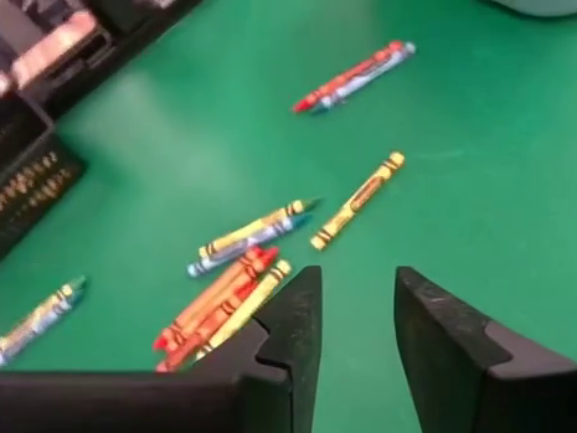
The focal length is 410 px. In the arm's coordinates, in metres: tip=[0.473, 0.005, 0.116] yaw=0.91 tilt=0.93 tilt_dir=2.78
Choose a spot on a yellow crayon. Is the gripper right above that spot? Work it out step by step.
Yellow crayon: pixel (389, 166)
Going straight down, the gripper lands at: (433, 360)
Gap right in the picture ≈ -0.012 m
Gap up in the picture ≈ 0.116 m
Picture right, in the arm's axes = (cos(yaw), sin(yaw)) = (cos(0.91), sin(0.91)) = (0.614, 0.790)
Picture up, in the arm's axes = (-sin(yaw), cos(yaw)) = (-0.790, 0.614)
Move = gap right × picture right + gap up × picture up = -0.012 × (0.614, 0.790) + 0.116 × (-0.790, 0.614) = (-0.099, 0.062) m
New position = tip + move = (0.473, 0.005) + (-0.099, 0.062) = (0.374, 0.067) m
Distance to move = √((-0.099)² + 0.062²) = 0.117 m
Lined up (within 0.02 m)? 0.117 ≥ 0.02, so no
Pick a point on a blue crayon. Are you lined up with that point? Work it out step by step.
Blue crayon: pixel (287, 223)
Going straight down, the gripper lands at: (433, 360)
Gap right in the picture ≈ -0.080 m
Gap up in the picture ≈ 0.088 m
Picture right, in the arm's axes = (cos(yaw), sin(yaw)) = (cos(0.91), sin(0.91)) = (0.614, 0.790)
Picture up, in the arm's axes = (-sin(yaw), cos(yaw)) = (-0.790, 0.614)
Move = gap right × picture right + gap up × picture up = -0.080 × (0.614, 0.790) + 0.088 × (-0.790, 0.614) = (-0.119, -0.009) m
New position = tip + move = (0.473, 0.005) + (-0.119, -0.009) = (0.354, -0.004) m
Distance to move = √((-0.119)² + (-0.009)²) = 0.119 m
Lined up (within 0.02 m)? 0.119 ≥ 0.02, so no
